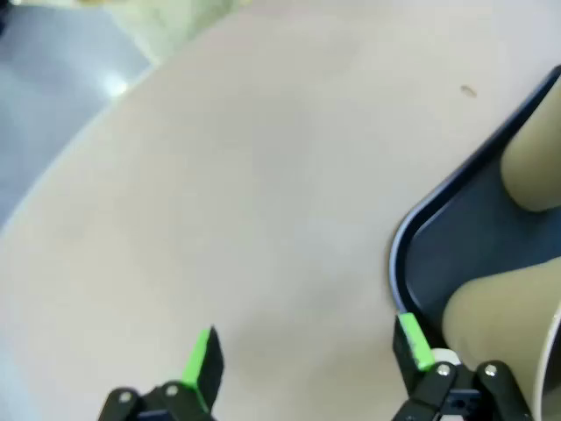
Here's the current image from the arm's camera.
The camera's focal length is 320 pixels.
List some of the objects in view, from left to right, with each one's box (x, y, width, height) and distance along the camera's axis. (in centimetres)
black tray: [389, 66, 172, 281]; 21.7 cm
beige cup: [501, 78, 60, 133]; 16.8 cm

